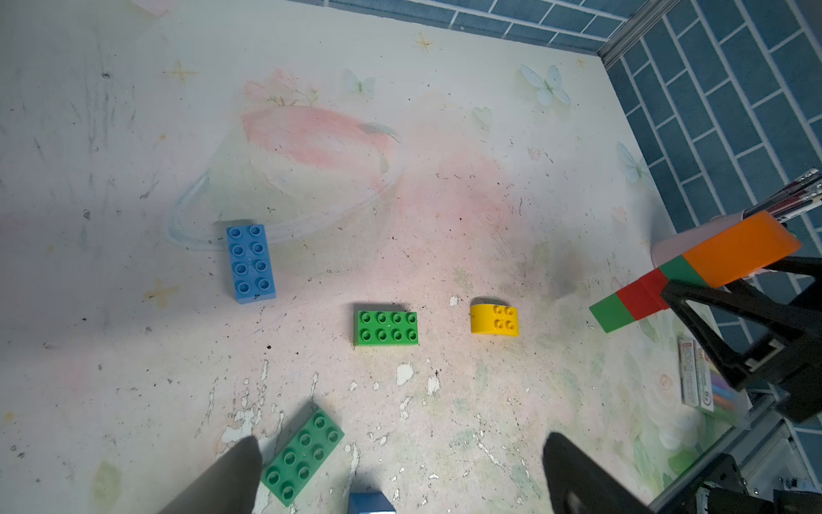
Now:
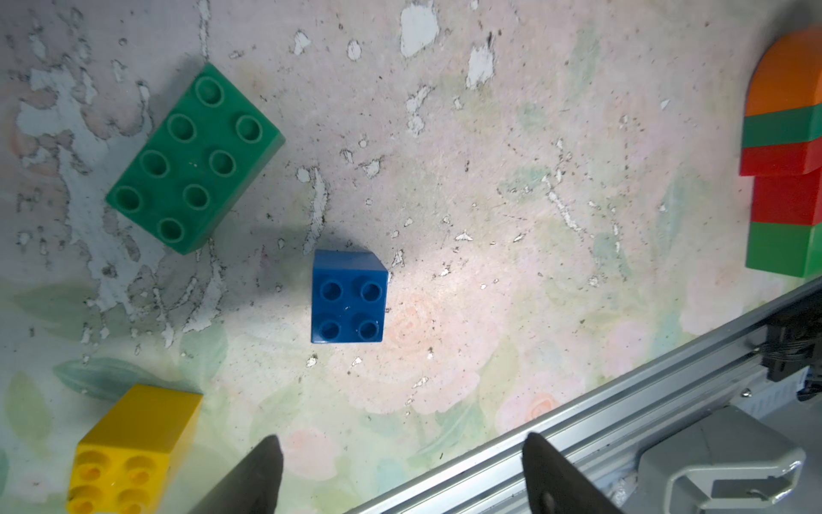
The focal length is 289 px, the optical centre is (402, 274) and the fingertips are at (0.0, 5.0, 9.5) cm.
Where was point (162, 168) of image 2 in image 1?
[293, 460]
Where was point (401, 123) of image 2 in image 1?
[397, 415]
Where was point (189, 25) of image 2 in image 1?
[308, 385]
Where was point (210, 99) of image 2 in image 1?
[319, 425]
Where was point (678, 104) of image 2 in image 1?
[535, 388]
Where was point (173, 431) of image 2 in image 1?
out of view
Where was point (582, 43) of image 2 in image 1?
[479, 369]
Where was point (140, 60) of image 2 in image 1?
[284, 402]
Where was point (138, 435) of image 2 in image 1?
out of view
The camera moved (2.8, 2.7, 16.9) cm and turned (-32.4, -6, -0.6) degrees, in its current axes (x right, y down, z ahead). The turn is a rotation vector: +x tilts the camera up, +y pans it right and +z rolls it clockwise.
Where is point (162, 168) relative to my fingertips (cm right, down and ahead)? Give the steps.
In image 1: (293, 460)
Lens distortion: small
Without the rotation = (293, 460) rotated by (32.4, 6, 0.6) degrees = (340, 273)
Parallax in x = 340 - 162 = 178 px
Pixels from centre = 340 - 402 = -62 px
Depth = (focal length * move right - pixels from centre * move ahead) / parallax = (289 * 2.8 - (-62) * 16.9) / 178 = (809.2 - (-1047.8)) / 178 = 1857 / 178 = 10.4 cm
Right of the camera: about -8.6 cm
Down from the camera: about -3.6 cm
From the fingertips = (right, down, depth) - fingertips = (-8.6, -3.6, 10.4) - (0.0, 5.0, 9.5) = (-8.6, -8.6, 0.9) cm
Between the fingers? no
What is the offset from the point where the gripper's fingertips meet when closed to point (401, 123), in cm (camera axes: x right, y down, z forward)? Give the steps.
In image 1: (397, 415)
Lens distortion: small, but non-square pixels can throw off triangulation
Estimated depth: about 14.3 cm
Right of the camera: about 0.0 cm
Down from the camera: about -7.0 cm
From the fingertips = (right, down, depth) - fingertips = (0.0, -7.0, 14.3) - (0.0, 5.0, 9.5) = (0.0, -12.0, 4.8) cm
Between the fingers? no
